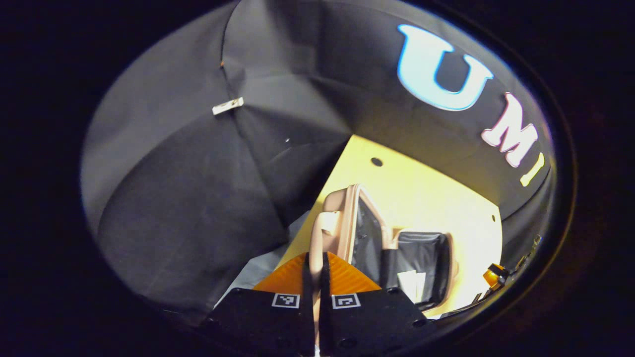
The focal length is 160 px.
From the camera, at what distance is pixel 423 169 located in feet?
1.87

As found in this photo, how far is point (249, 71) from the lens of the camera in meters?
0.31

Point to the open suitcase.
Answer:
[422, 258]

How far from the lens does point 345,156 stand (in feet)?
1.86

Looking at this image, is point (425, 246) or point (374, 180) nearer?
point (425, 246)

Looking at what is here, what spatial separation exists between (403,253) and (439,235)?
124 mm

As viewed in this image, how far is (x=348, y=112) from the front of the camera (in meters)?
0.55

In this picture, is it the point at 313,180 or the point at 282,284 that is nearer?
the point at 282,284

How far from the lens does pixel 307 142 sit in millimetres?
595

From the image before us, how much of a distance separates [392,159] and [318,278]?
60.5 centimetres

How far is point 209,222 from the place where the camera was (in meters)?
0.38

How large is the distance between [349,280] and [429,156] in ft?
2.23

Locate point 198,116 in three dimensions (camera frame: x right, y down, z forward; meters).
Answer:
(-0.293, -0.181, 0.280)

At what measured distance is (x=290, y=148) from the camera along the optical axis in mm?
567

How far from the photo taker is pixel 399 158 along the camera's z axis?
596 millimetres

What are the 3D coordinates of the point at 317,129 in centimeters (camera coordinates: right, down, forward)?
(0.2, -22.6, 57.6)

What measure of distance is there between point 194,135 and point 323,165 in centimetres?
52.7

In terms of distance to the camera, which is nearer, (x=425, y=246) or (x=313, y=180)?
(x=425, y=246)
